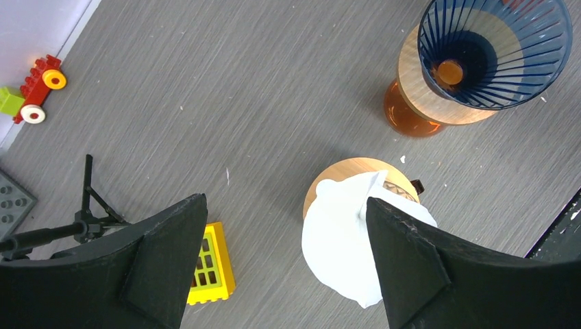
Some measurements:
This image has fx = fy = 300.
Between point x=125, y=100 and point x=549, y=217, the one closer to the camera is point x=549, y=217.
The segment joining point x=89, y=110 and point x=79, y=52 has a length of 9.4 centimetres.
The z-distance from the camera to point x=79, y=52 is 45.9 centimetres.
In this image, the depth of point x=117, y=72 is roughly 45.0 centimetres.
